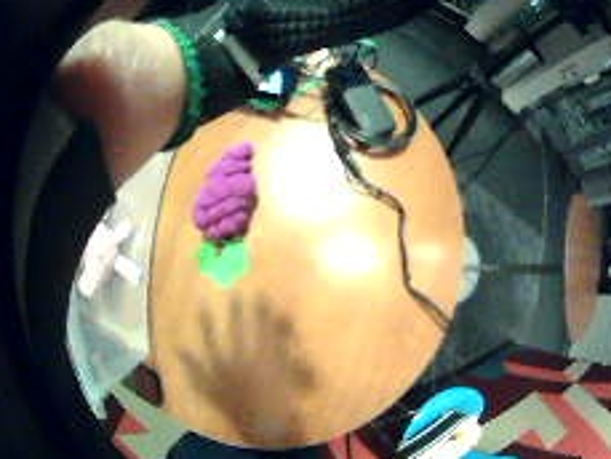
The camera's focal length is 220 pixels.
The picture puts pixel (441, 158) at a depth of 312 mm.
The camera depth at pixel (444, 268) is 293 mm.
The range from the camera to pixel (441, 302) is 286 mm.
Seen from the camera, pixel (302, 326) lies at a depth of 281 mm.
